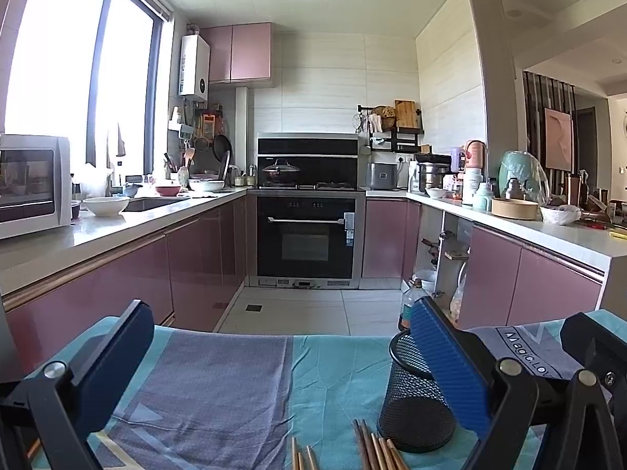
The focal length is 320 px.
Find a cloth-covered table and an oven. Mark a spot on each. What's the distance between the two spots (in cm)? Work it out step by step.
Cloth-covered table: at (227, 395), depth ≈ 29.6 cm
Oven: at (308, 235), depth ≈ 241.6 cm
Offset in the image plane ≈ 25.8 cm
Depth offset = 241.6 − 29.6 = 212.0 cm
Straight-line distance = √(offset in the image plane² + depth offset²) = √(25.8² + 212.0²) = 213.6 cm
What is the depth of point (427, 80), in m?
2.459
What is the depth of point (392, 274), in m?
2.391
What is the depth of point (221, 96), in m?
2.837
